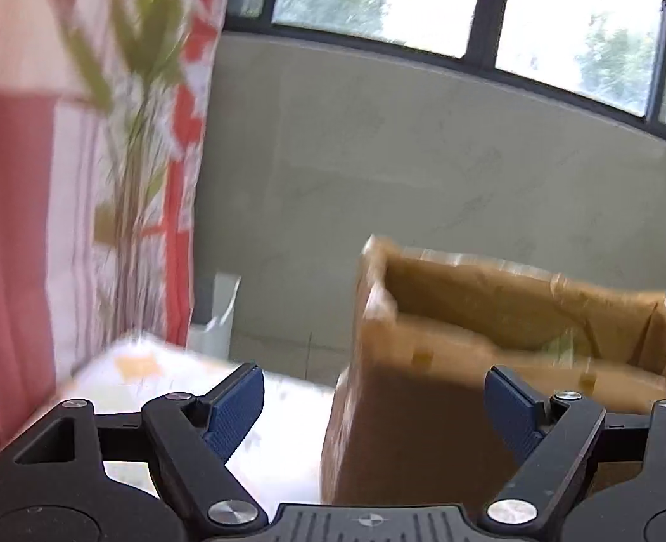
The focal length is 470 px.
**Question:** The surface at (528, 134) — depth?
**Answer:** 137.8 cm

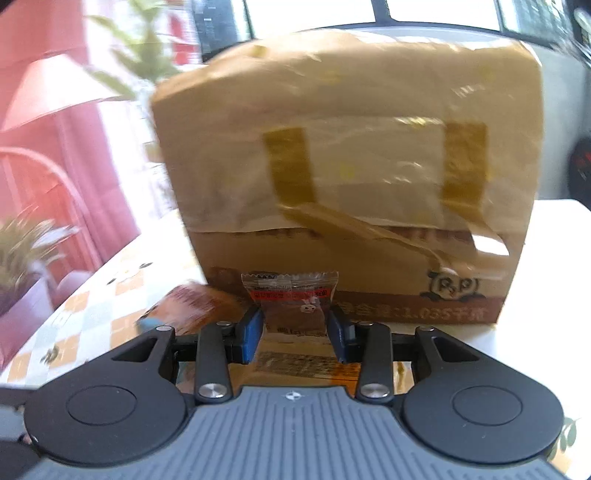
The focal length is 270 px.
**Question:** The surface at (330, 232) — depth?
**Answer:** 18.5 cm

